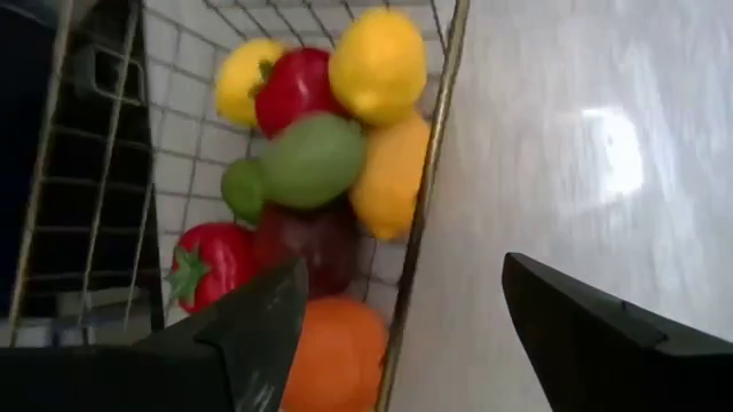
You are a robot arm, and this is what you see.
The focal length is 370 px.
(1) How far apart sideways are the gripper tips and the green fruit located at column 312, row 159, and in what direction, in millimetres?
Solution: left by 36
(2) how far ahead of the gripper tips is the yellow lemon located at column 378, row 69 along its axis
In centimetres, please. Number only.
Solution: 9.9
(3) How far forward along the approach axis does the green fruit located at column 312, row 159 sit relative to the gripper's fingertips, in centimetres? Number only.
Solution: 8.3
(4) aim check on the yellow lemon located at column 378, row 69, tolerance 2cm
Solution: no
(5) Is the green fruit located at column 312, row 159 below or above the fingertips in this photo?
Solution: above
